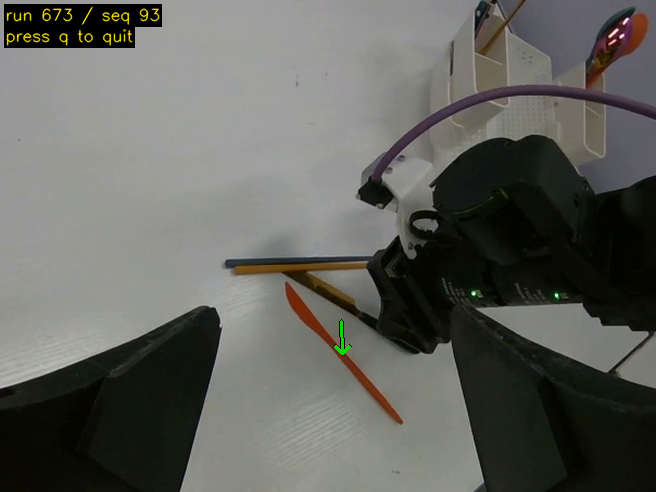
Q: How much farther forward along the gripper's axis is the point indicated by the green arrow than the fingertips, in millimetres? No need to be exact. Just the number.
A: 122
